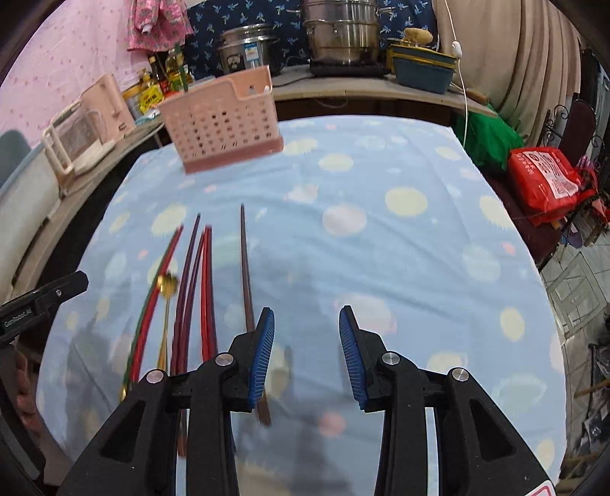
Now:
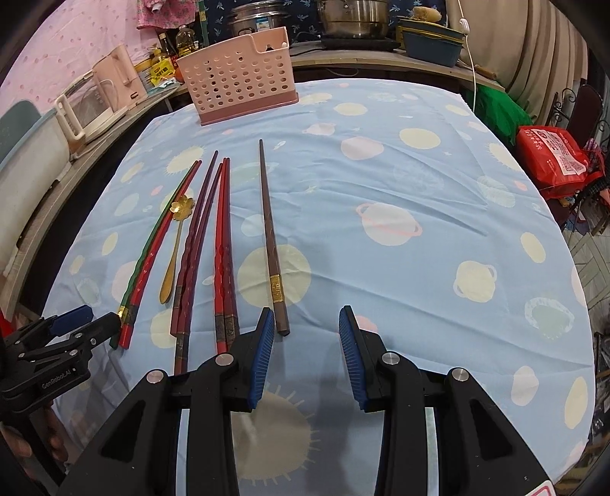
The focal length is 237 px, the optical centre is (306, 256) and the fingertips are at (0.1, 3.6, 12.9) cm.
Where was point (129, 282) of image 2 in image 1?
[128, 360]
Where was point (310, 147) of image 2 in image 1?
[291, 218]
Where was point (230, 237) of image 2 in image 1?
[214, 328]
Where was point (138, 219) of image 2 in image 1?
[128, 287]
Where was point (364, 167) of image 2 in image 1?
[346, 248]
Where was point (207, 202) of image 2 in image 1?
[191, 282]
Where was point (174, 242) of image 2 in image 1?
[163, 322]
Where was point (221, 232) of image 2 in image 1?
[206, 321]
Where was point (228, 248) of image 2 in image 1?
[213, 341]
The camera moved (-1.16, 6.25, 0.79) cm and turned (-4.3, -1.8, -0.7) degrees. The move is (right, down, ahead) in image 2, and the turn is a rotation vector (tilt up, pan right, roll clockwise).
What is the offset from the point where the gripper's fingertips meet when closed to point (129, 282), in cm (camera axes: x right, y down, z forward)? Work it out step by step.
In image 1: (128, 360)
Lens distortion: too large to triangulate
Depth ≈ 17.7 cm
Right of the camera ≈ -16.8 cm
Down from the camera ≈ 2.4 cm
Offset = (right, down, depth) − fingertips = (-16.8, 2.4, 17.7) − (0.1, 3.6, 12.9) = (-16.9, -1.2, 4.8) cm
Between the fingers? no
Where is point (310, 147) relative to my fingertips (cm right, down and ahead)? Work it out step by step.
In image 1: (291, 218)
Lens distortion: too large to triangulate
Depth ≈ 24.8 cm
Right of the camera ≈ 0.4 cm
Down from the camera ≈ -12.4 cm
Offset = (right, down, depth) − fingertips = (0.4, -12.4, 24.8) − (0.1, 3.6, 12.9) = (0.3, -16.0, 11.9) cm
Between the fingers? no
